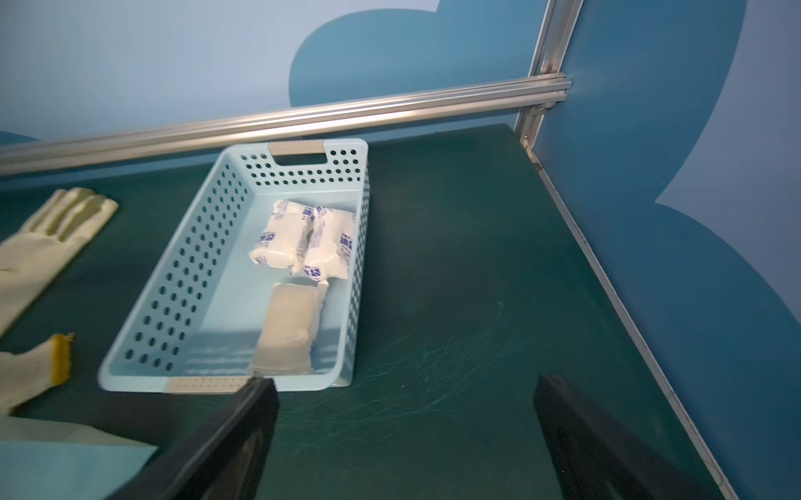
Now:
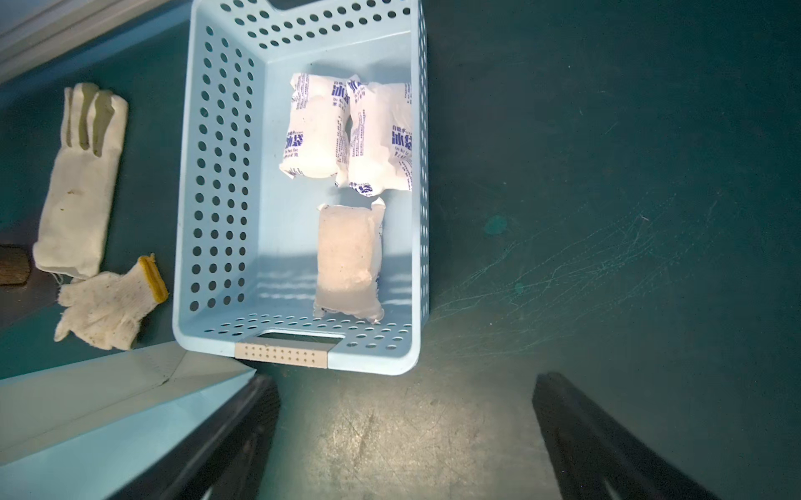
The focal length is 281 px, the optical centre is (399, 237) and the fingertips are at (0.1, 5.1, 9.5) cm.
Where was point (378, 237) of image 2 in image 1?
[319, 310]
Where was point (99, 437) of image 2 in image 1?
out of view
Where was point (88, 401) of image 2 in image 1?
out of view
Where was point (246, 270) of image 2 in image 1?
[184, 341]
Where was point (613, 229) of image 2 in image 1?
[482, 310]
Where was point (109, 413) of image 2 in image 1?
out of view
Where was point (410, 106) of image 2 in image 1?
[354, 224]
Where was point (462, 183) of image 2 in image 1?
[387, 279]
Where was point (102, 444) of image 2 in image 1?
out of view
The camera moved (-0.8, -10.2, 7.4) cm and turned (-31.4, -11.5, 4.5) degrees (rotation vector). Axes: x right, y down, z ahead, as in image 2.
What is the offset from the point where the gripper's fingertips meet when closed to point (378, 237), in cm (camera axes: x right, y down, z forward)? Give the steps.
Match in image 1: (319, 310)
Lens distortion: small, but non-square pixels can throw off triangulation
Depth by eye ≈ 25.6 cm
Right of the camera = (x − centre x) × depth ÷ focal length = (378 − 399) × 25.6 ÷ 281 = -1.9 cm
Down from the camera = (y − centre y) × depth ÷ focal length = (237 − 237) × 25.6 ÷ 281 = 0.0 cm
Offset = (right, down, depth) − fingertips = (-1.9, 0.0, 25.6) − (0.1, 5.1, 9.5) = (-2.0, -5.1, 16.1) cm
If I closed now, would that point be between the fingertips? no
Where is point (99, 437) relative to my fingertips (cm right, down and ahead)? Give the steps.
Match in image 1: out of view, so can't triangulate
Depth by eye ≈ 18.5 cm
Right of the camera ≈ -19.8 cm
Down from the camera ≈ 12.3 cm
Offset = (right, down, depth) − fingertips = (-19.8, 12.3, 18.5) − (0.1, 5.1, 9.5) = (-19.9, 7.2, 9.0) cm
If I closed now, would that point be between the fingertips? no
